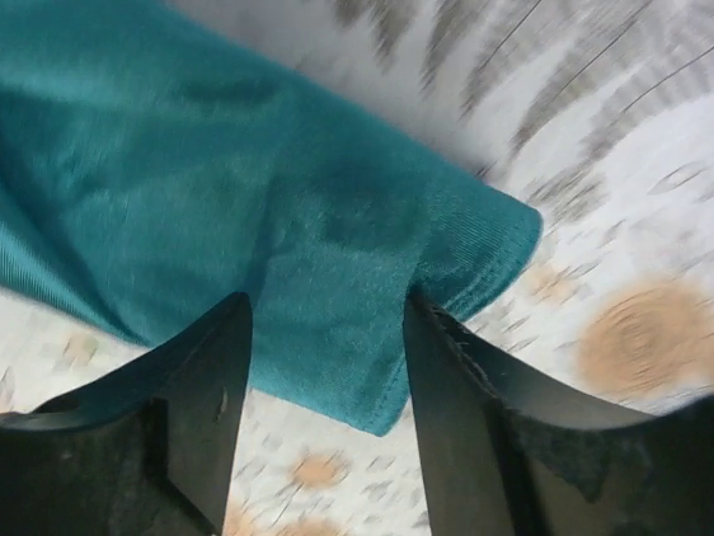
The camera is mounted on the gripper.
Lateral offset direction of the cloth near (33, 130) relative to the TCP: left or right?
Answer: left
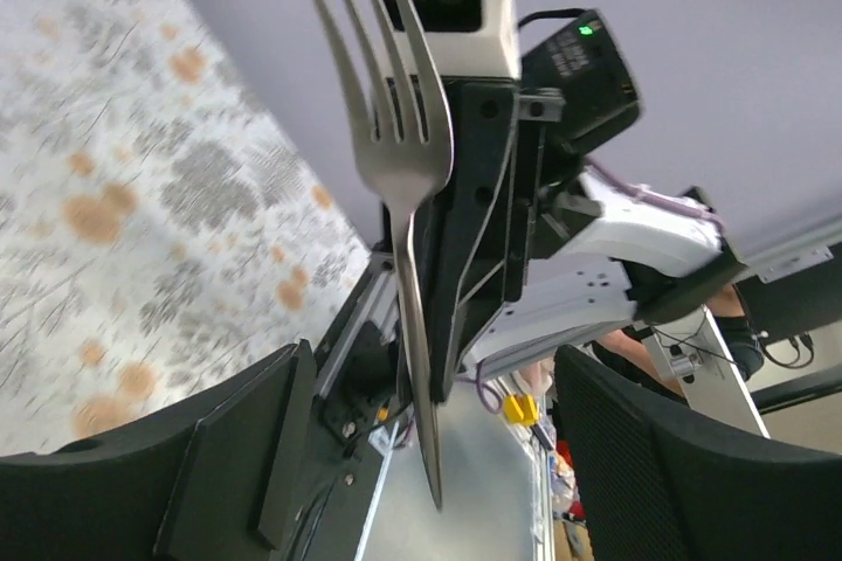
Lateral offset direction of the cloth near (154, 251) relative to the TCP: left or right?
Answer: left
